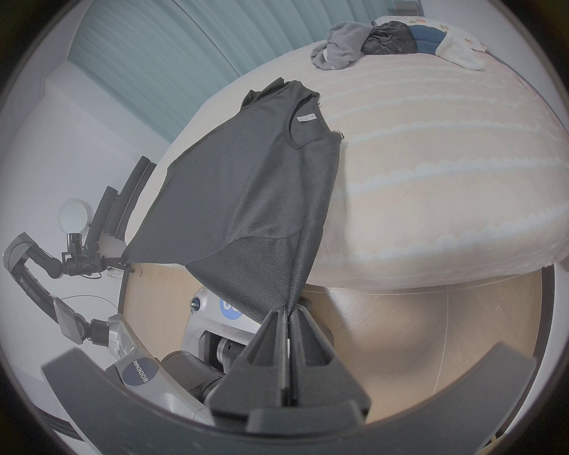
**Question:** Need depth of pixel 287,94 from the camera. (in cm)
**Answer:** 28.2 centimeters

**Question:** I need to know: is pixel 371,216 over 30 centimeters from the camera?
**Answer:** Nope

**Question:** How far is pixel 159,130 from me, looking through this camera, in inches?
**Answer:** 70.0 inches

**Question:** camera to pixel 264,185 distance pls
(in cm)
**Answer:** 19.0 centimeters

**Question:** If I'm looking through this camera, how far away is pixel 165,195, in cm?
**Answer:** 40.2 centimeters

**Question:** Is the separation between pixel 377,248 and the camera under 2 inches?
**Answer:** Nope

